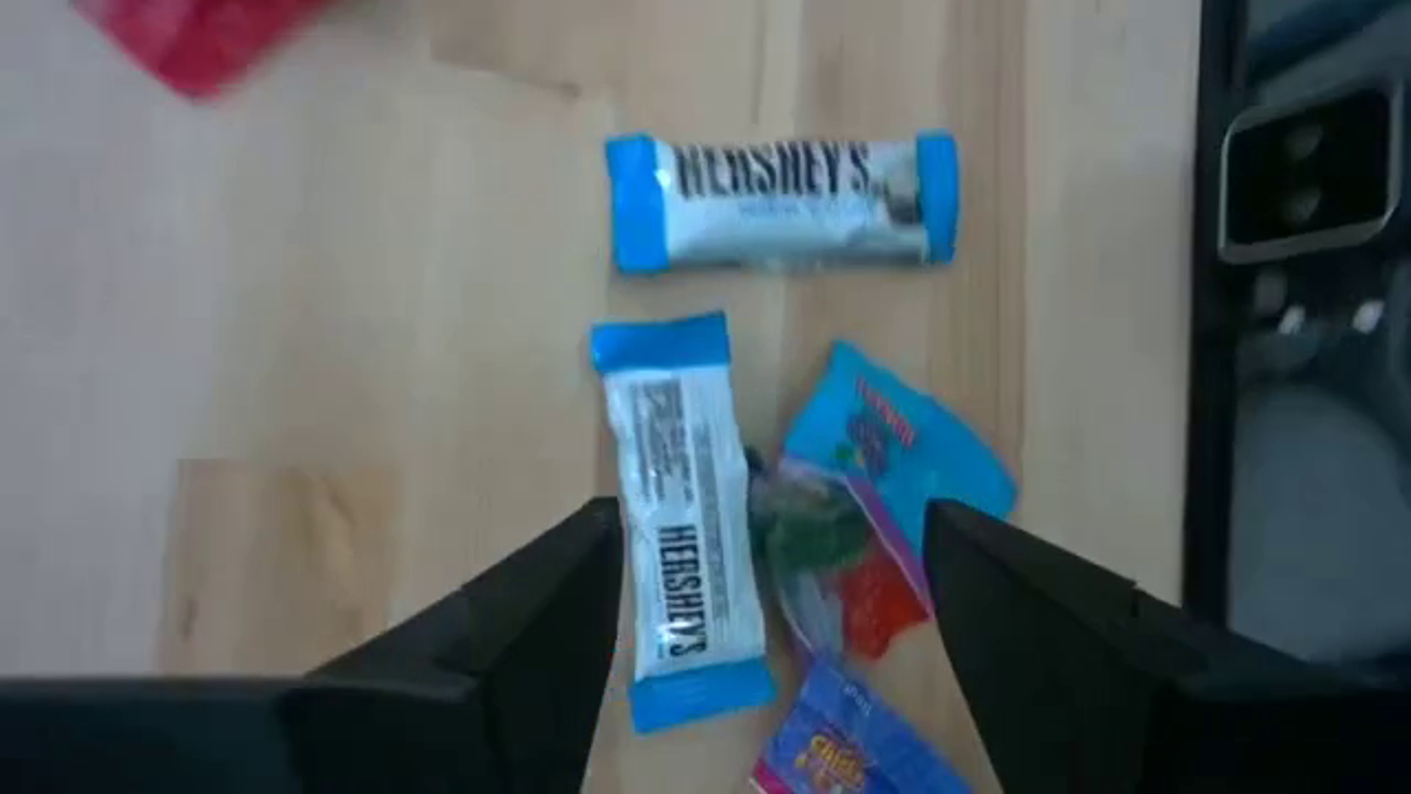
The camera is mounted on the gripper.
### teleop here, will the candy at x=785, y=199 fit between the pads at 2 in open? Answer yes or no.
yes

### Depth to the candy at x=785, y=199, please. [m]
0.174 m

